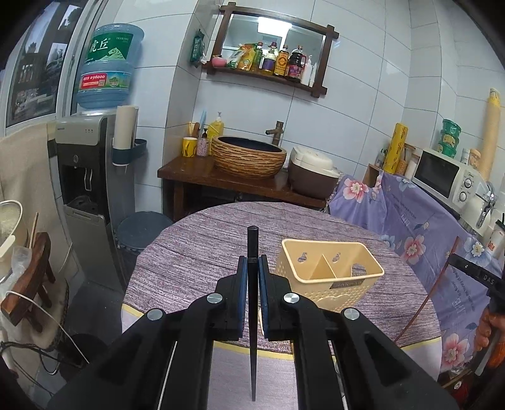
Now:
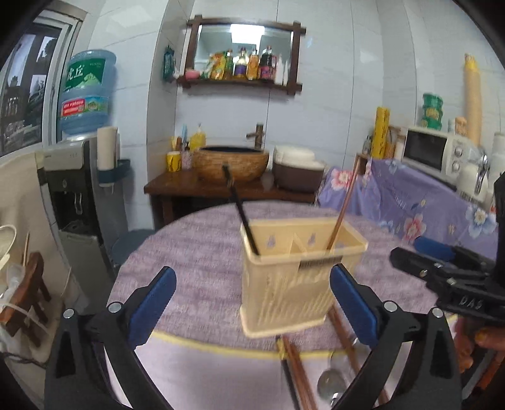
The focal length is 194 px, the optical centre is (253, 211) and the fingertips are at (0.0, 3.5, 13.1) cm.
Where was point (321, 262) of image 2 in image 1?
[347, 284]
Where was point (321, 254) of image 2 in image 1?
[350, 277]
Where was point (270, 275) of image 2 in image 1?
[307, 291]
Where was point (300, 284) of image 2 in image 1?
[327, 298]
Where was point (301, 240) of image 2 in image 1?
[327, 258]
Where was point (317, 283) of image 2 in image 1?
[339, 297]
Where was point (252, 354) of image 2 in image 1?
[269, 354]
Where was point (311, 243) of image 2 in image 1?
[335, 260]
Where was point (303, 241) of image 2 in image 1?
[329, 259]
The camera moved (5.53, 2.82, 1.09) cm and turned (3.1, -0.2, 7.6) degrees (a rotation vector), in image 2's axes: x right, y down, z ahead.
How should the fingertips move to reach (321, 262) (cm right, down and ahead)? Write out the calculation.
Same point in image 1: (347, 284)
Lens distortion: too large to triangulate
Estimated depth ≈ 18.5 cm
Right of the camera ≈ 6.9 cm
Down from the camera ≈ 5.1 cm
From the fingertips = (right, down, depth) - fingertips = (6.9, 5.1, 18.5) - (0.0, 3.5, 13.1) = (6.9, 1.6, 5.4) cm
If I closed now, would that point be between the fingertips? no
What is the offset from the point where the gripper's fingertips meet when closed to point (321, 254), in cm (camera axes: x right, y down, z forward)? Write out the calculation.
Same point in image 1: (350, 277)
Lens distortion: too large to triangulate
Estimated depth ≈ 18.1 cm
Right of the camera ≈ 6.8 cm
Down from the camera ≈ 4.2 cm
From the fingertips = (right, down, depth) - fingertips = (6.8, 4.2, 18.1) - (0.0, 3.5, 13.1) = (6.8, 0.7, 5.0) cm
If I closed now, would that point be between the fingertips? no
